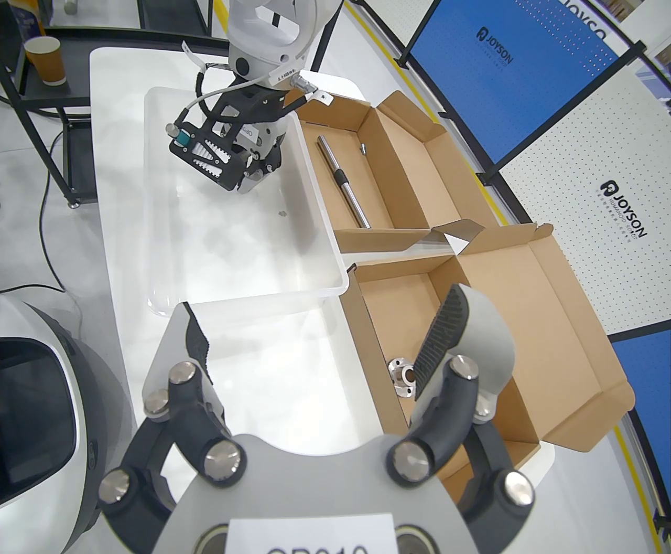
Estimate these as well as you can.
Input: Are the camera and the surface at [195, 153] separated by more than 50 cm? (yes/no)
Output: No
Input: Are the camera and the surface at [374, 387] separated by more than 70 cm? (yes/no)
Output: No
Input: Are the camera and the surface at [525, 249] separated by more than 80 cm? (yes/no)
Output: No
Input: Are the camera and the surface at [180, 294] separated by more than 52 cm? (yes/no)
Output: No
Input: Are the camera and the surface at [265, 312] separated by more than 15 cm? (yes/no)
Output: Yes
